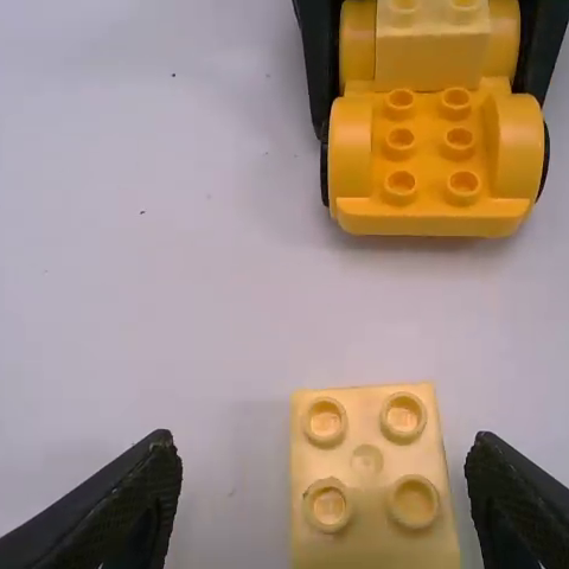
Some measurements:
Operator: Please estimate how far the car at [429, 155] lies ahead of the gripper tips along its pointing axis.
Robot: 6.2 centimetres
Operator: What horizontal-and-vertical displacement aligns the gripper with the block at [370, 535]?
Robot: 0.9 centimetres right, then 0.7 centimetres down
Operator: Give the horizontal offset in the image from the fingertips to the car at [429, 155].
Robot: 3.0 centimetres right
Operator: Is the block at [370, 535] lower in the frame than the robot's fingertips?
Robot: yes
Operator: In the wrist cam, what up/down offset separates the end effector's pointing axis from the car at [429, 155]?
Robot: 4.9 centimetres up
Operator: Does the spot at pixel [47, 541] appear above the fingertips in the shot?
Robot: no
